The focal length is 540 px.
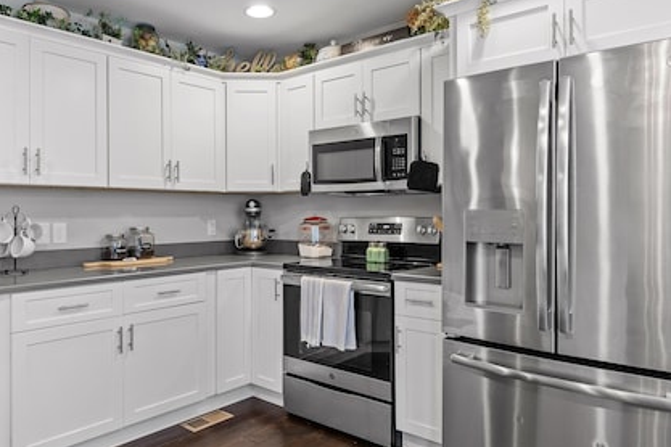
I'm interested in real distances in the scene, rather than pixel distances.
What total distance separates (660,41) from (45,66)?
9.13 feet

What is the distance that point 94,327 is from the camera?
2598mm

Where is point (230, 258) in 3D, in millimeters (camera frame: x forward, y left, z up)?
(3720, 740, -240)

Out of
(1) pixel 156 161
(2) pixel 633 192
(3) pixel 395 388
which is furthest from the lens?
(1) pixel 156 161

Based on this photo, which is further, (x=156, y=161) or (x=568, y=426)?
(x=156, y=161)

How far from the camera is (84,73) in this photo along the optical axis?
2908mm

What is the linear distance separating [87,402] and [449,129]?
2.15 metres

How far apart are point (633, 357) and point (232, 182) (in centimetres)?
263

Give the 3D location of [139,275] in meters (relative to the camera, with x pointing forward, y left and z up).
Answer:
(2.80, 1.06, -0.28)

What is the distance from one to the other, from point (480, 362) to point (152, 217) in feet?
7.82

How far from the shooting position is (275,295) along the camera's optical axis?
331 cm

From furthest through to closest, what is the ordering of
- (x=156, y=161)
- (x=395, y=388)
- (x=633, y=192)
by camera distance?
(x=156, y=161) > (x=395, y=388) > (x=633, y=192)

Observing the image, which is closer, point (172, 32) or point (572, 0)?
point (572, 0)

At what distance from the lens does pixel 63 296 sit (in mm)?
2487

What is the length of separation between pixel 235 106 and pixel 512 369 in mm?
2533

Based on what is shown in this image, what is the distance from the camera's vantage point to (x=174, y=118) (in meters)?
3.41

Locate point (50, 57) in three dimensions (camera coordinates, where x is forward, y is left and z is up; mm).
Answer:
(2758, 1543, 902)

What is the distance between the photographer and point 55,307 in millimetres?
2457

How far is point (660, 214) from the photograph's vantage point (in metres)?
1.86

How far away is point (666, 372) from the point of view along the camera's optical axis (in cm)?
188

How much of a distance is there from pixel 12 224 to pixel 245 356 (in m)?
1.59

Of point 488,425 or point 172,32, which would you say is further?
point 172,32

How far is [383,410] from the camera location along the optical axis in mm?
2789
